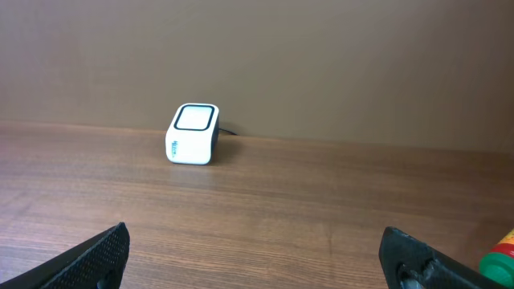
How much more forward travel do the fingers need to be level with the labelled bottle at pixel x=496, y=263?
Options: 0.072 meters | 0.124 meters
0.124 meters
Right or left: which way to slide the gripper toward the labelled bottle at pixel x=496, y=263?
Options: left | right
right
